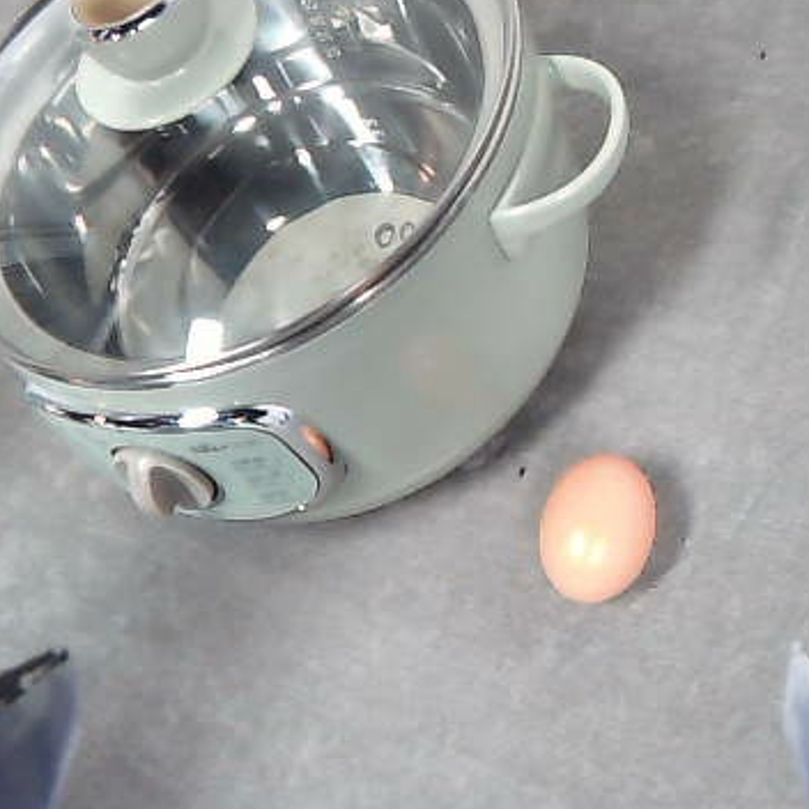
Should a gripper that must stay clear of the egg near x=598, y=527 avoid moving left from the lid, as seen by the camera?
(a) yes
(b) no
(b)
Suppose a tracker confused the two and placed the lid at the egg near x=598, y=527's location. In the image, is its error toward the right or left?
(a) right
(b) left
(a)
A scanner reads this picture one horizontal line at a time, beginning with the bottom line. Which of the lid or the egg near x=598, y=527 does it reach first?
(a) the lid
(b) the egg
(b)
